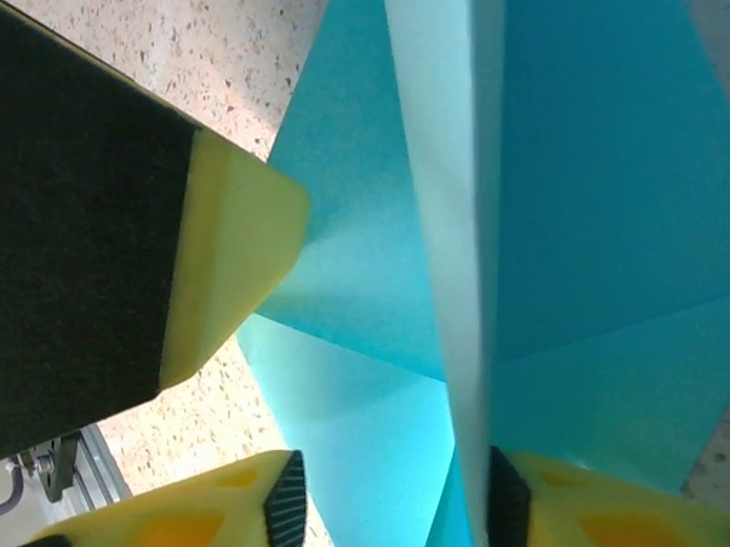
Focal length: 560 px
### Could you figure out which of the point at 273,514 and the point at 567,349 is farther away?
The point at 567,349.

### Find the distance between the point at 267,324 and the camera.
121mm.

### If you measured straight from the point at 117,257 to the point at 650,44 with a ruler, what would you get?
80mm.

